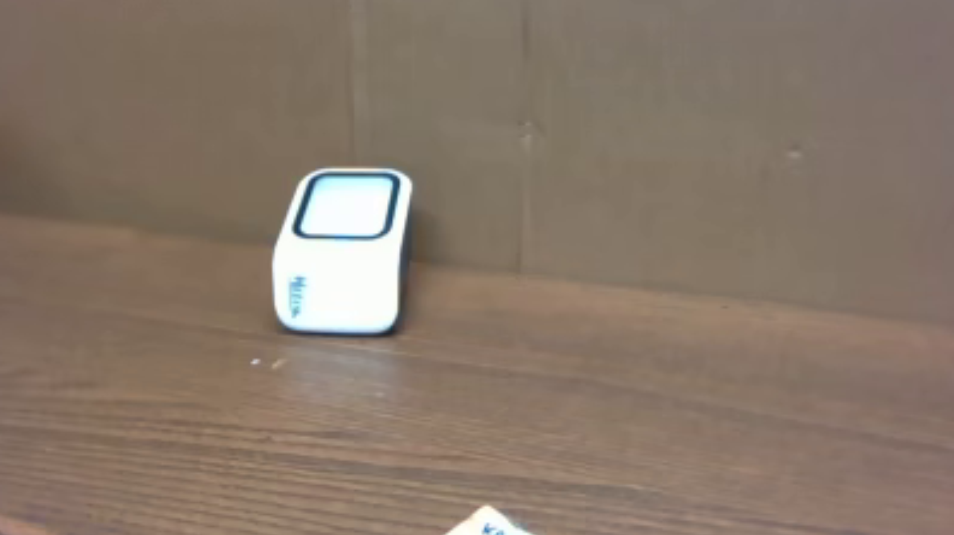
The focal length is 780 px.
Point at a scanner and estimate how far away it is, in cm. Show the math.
Pixel: (343, 249)
Edges: (275, 247), (405, 254)
Span in the image = √((405 − 275)² + (254 − 247)²) = 130 px
Actual span ≈ 9.2 cm
Distance from the camera = focal length × actual span ÷ span in the image = 780 × 9.2 ÷ 130 = 55.2 cm
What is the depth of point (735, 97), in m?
0.54
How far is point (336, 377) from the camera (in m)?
0.51
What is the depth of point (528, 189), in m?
0.62
